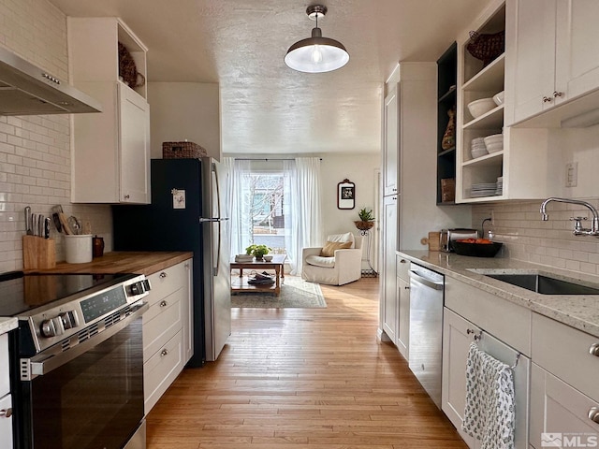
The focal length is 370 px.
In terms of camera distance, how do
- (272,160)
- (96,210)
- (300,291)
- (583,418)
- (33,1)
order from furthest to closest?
(272,160) → (300,291) → (96,210) → (33,1) → (583,418)

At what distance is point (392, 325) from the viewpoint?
3.11 meters

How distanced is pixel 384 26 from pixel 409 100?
753 millimetres

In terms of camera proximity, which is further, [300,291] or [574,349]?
[300,291]

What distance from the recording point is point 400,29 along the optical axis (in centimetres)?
244

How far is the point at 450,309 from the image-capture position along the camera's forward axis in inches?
76.0

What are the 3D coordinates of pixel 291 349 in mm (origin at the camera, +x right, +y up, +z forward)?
(-70, -1100, 3225)

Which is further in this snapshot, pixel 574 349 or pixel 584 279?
pixel 584 279

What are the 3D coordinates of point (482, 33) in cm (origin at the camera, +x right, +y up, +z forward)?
(119, 125, 238)

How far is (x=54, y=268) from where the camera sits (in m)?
1.95

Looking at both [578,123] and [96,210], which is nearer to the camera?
[578,123]

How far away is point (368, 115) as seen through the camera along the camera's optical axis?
14.7 ft

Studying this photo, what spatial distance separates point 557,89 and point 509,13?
2.27ft

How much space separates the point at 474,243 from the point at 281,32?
1914 mm

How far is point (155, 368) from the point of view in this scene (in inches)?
83.0

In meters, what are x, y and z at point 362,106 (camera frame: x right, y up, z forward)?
(0.71, 1.33, 4.11)

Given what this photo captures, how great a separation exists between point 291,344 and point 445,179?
77.3 inches

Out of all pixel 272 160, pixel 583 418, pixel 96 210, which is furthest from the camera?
pixel 272 160

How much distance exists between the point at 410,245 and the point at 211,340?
1.78 m

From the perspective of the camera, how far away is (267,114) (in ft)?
14.6

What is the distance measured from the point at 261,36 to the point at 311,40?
0.64 meters

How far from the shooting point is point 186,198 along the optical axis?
9.08 ft

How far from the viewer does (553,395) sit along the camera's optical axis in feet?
3.76
